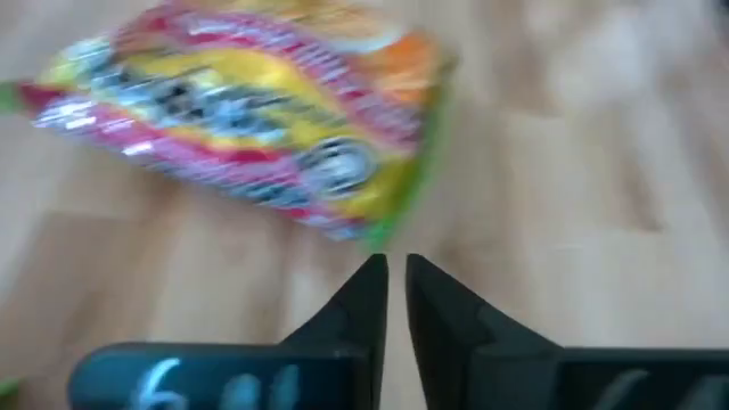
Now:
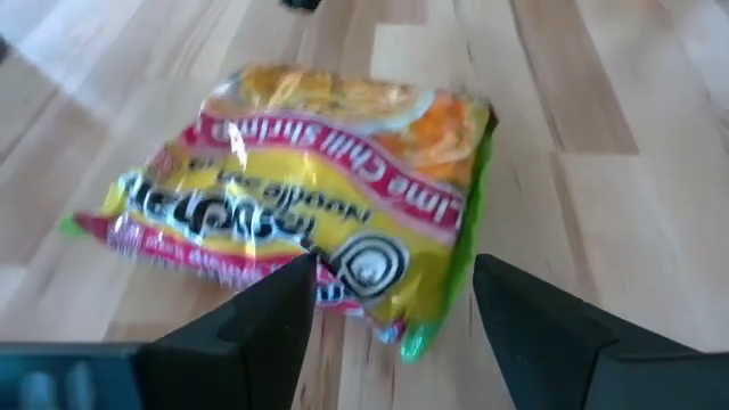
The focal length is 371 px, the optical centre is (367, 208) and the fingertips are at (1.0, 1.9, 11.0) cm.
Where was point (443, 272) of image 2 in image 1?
[403, 183]
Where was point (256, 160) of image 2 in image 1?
[227, 56]
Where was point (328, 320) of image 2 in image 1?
[280, 226]
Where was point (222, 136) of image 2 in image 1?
[188, 26]
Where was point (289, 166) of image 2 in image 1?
[261, 68]
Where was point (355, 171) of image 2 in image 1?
[328, 82]
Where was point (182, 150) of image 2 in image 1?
[144, 34]
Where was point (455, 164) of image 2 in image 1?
[418, 92]
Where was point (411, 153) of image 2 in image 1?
[380, 76]
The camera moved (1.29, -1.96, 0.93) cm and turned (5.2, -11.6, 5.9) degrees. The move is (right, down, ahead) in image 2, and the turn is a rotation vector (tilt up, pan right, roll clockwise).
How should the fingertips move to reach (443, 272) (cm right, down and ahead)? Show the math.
Match in image 1: (403, 183)
Lens distortion: small
Corrected for the turn = (403, 183) rotated by (-5.2, 11.6, -5.9) degrees = (480, 209)
Parallax in y = 209 - 272 = -63 px
Pixels from centre = 209 - 208 = 1 px
Depth = (focal length * move down - pixels from centre * move ahead) / parallax = (371 * (-1.96) - 1 * 0.93) / (-63) = (-727.16 - 0.93) / (-63) = -728.09 / (-63) = 11.6 cm
Right of the camera = (x - centre x) * depth / focal length = (443 - 367) * 11.6 / 371 = 2.4 cm
Down from the camera = (y - centre y) * depth / focal length = (272 - 208) * 11.6 / 371 = 2.0 cm
Offset = (right, down, depth) - fingertips = (2.4, 2.0, 11.6) - (1.0, 1.9, 11.0) = (1.4, 0.1, 0.6) cm
If I closed now, would that point be between the fingertips? maybe
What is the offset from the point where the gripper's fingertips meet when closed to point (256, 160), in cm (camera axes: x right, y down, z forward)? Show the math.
Match in image 1: (227, 56)
Lens distortion: small
Corrected for the turn = (227, 56) rotated by (-5.2, 11.6, -5.9) degrees = (299, 111)
Parallax in y = 111 - 160 = -49 px
Pixels from centre = 111 - 208 = -97 px
Depth = (focal length * move down - pixels from centre * move ahead) / parallax = (371 * (-1.96) - (-97) * 0.93) / (-49) = (-727.16 - (-90.21)) / (-49) = -636.95 / (-49) = 13.0 cm
Right of the camera = (x - centre x) * depth / focal length = (256 - 367) * 13.0 / 371 = -3.9 cm
Down from the camera = (y - centre y) * depth / focal length = (160 - 208) * 13.0 / 371 = -1.7 cm
Offset = (right, down, depth) - fingertips = (-3.9, -1.7, 13.0) - (1.0, 1.9, 11.0) = (-4.9, -3.6, 2.0) cm
If I closed now, would that point be between the fingertips? no
